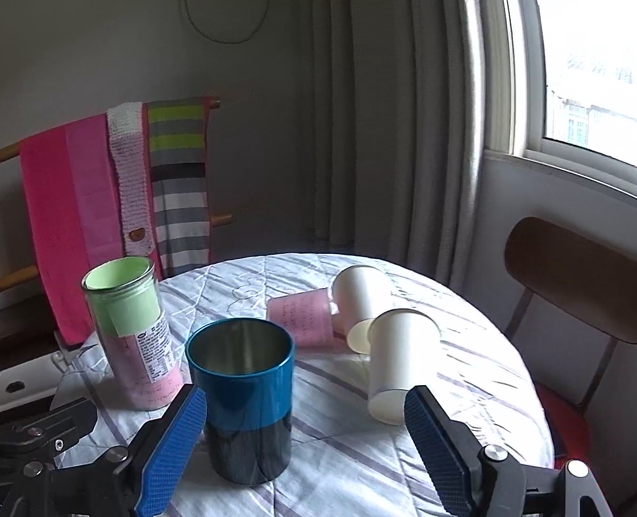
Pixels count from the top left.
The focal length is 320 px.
[request] Give me the depth of the blue cup at pixel x=245, y=398. [cm]
[reply] 15.6 cm.
[request] For this image, determine the depth of the white paper cup at pixel x=359, y=300. [cm]
[reply] It's roughly 33.2 cm from the lens.
[request] I need the actual distance from the point at x=542, y=229 to the blue cup at pixel x=245, y=398, not the on-screen one. [cm]
[reply] My estimate is 76.9 cm.
[request] Between the pink cup at pixel x=302, y=315 and the point at x=357, y=484, which is nearer the lens?
[reply] It looks like the point at x=357, y=484 is nearer.
[request] how far away is the point at x=386, y=475 from the camera in this shot
[cm]
[reply] Looks like 19.1 cm.
[request] Estimate how far from the lens the point at x=382, y=384 is. [cm]
[reply] I'd say 22.1 cm.
[request] Now determine: the point at x=542, y=229 or the point at x=368, y=481, which is farther from the camera?
[reply] My answer is the point at x=542, y=229.
